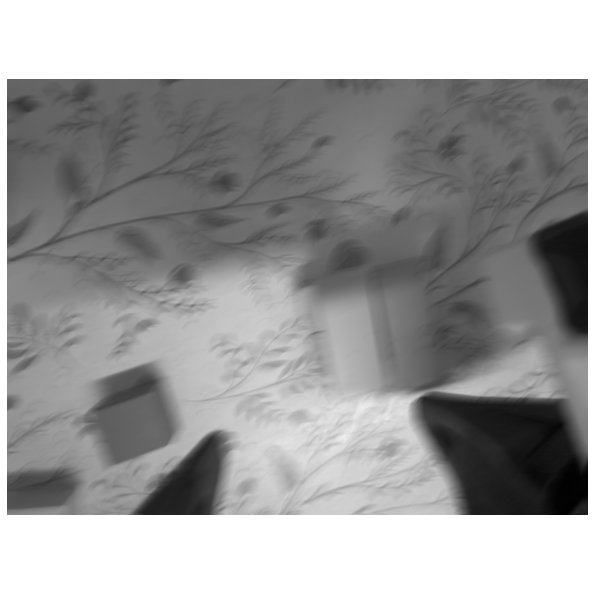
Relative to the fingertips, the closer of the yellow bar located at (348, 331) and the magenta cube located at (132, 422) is the yellow bar.
